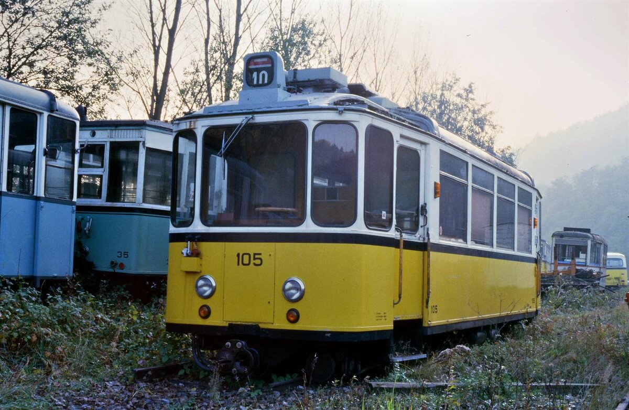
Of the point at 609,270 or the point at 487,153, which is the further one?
the point at 609,270

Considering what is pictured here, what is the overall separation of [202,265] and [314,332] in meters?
1.33

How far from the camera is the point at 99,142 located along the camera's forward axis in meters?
12.2

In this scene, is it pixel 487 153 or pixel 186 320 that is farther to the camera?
pixel 487 153

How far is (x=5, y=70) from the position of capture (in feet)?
54.6

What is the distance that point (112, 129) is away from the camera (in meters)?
12.2

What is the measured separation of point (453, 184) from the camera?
8.75 m

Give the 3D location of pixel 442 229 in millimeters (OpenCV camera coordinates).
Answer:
(1462, 285, 8352)

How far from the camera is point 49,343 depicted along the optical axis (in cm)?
777

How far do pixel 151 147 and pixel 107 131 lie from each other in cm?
80

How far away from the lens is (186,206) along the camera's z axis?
741 cm

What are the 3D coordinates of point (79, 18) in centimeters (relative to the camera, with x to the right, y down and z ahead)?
(-561, -445, 1739)

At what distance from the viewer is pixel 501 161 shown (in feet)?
37.3

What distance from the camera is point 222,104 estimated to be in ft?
25.4

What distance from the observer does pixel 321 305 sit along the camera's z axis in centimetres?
671

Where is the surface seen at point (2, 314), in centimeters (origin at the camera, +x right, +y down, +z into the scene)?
(-327, 115, 763)

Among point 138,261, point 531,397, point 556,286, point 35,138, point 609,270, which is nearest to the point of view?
point 531,397

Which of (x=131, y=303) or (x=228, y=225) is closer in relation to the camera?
(x=228, y=225)

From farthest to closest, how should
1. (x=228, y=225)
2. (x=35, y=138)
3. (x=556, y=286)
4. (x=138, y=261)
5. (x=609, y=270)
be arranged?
(x=609, y=270)
(x=556, y=286)
(x=138, y=261)
(x=35, y=138)
(x=228, y=225)

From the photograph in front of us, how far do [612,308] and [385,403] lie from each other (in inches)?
594

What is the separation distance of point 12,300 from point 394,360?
4.17m

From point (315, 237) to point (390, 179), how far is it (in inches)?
41.0

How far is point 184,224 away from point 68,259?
11.9 ft
